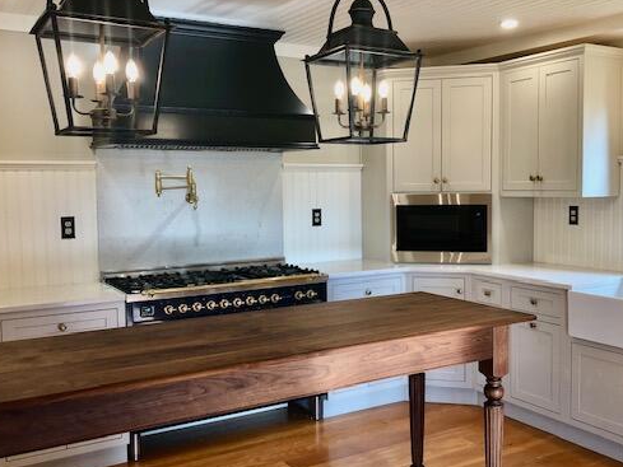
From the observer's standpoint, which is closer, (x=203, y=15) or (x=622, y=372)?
(x=622, y=372)

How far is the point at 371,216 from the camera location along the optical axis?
15.9 feet

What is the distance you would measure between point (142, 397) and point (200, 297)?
181 centimetres

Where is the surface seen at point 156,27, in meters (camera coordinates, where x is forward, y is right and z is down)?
(1.83, -0.43, -0.58)

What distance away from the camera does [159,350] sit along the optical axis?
7.05ft

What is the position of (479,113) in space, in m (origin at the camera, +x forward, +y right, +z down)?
(4.39, 1.16, -0.83)

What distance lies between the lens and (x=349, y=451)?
362 centimetres

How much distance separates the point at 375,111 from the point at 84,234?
2.41 metres

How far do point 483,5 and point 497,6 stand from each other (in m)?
0.09

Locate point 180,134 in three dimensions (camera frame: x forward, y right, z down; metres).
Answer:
(3.70, -0.74, -0.56)

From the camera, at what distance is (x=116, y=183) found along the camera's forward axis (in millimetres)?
4035

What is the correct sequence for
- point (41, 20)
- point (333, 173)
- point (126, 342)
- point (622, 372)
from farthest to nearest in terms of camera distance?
point (333, 173)
point (622, 372)
point (126, 342)
point (41, 20)

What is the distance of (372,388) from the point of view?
429cm

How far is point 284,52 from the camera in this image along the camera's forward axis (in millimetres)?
4587

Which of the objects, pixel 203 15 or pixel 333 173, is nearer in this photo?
pixel 203 15

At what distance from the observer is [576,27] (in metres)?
3.96

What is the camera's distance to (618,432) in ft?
10.7

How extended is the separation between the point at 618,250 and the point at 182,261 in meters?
2.80

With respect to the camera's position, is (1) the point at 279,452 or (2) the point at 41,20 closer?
(2) the point at 41,20

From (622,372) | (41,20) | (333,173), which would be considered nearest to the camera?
(41,20)

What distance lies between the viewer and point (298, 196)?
4.69 metres

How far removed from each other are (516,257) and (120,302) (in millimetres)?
2690

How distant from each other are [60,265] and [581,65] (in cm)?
336
